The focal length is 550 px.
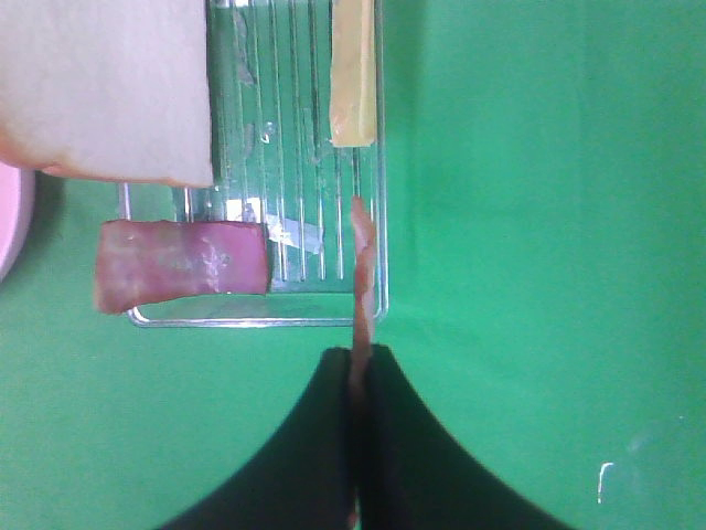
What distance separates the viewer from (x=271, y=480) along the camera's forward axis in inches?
2.74

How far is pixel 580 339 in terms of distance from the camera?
315 millimetres

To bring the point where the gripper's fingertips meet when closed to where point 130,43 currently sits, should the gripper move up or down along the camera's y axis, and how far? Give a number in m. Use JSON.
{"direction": "up", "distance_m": 0.120}

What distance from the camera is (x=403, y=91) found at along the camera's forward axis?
30.6 cm

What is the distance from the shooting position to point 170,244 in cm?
30.3

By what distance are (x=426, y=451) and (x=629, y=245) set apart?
271 mm

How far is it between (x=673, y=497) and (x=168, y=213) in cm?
33.5

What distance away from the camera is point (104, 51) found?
0.757ft

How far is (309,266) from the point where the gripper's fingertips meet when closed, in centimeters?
20.0

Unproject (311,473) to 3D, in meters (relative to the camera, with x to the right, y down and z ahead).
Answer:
(-0.005, 0.029, 0.072)

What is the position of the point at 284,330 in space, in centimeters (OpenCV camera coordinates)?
(-4.1, 5.1, 32.9)

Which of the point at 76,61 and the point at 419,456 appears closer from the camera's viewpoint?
the point at 419,456

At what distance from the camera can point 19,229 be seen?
1.018ft

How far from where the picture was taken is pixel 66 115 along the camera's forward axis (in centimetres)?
21.4

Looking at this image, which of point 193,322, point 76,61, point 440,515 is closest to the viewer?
point 440,515

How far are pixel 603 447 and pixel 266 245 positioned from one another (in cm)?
22.7

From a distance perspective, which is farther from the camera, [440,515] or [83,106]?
[83,106]

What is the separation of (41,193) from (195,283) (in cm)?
11.0

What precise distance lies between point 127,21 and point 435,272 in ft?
0.65

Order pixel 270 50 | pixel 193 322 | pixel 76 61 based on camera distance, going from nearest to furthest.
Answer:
pixel 76 61, pixel 193 322, pixel 270 50

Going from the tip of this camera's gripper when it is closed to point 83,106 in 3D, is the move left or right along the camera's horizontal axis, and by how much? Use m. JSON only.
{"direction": "left", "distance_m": 0.108}

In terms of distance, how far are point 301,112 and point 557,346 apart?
0.647 feet

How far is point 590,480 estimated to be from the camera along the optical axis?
1.065 feet

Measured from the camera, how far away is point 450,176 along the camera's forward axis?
0.31 m

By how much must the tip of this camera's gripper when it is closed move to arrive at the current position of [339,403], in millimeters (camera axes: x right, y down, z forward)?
(-3, -5, -27)

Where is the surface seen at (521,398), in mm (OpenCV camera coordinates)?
(97, 89, 322)
